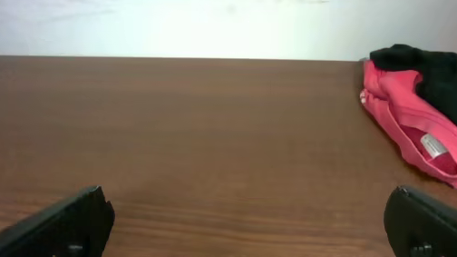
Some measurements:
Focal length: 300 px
**left or right of the jaws: the red cloth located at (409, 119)
(A) left
(B) right**
B

**remaining gripper advance to the white label located at (435, 149)?
(A) 29 inches
(B) 8 inches
(C) 16 inches**
B

**How far ahead, along the approach direction, is the red cloth from the gripper fingers?
(A) 18 inches
(B) 11 inches**
B

